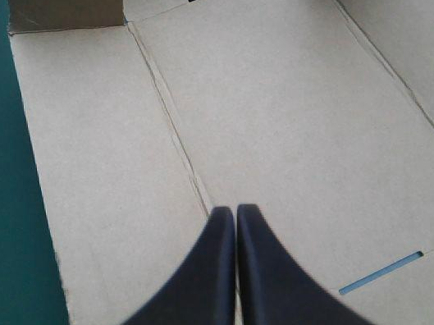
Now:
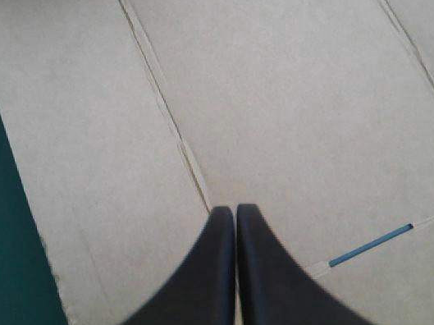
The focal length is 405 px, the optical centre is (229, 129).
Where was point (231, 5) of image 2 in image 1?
[241, 57]
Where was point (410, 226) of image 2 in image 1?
[420, 254]
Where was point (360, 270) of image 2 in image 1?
[372, 299]
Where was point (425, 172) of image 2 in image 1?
[430, 201]
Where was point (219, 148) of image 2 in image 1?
[229, 177]
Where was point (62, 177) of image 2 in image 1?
[80, 204]
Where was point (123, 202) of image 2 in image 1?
[136, 227]
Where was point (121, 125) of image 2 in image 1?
[138, 157]
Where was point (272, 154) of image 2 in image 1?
[279, 183]
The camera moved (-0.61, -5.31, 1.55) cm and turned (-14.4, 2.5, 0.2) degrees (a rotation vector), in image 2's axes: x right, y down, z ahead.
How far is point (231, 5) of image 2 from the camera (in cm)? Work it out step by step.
Match in image 1: (241, 57)
Lens distortion: small
Without the rotation = (241, 57) rotated by (14.4, -2.5, -0.2) degrees = (223, -55)
Disparity in y = -55 - 5 = -60 px
Pixels from centre = -55 - 129 = -184 px
Depth = (focal length · move down - pixels from centre · move ahead) / disparity = (405 · (-5.31) - (-184) · 1.55) / (-60) = (-2150.55 - (-285.2)) / (-60) = -1865.35 / (-60) = 31.1 cm
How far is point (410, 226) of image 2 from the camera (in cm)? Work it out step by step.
Match in image 1: (420, 254)
Lens distortion: small
Without the rotation = (420, 254) rotated by (14.4, -2.5, -0.2) degrees = (391, 147)
Disparity in y = 147 - 226 = -79 px
Pixels from centre = 147 - 129 = 18 px
Depth = (focal length · move down - pixels from centre · move ahead) / disparity = (405 · (-5.31) - 18 · 1.55) / (-79) = (-2150.55 - 27.9) / (-79) = -2178.45 / (-79) = 27.6 cm
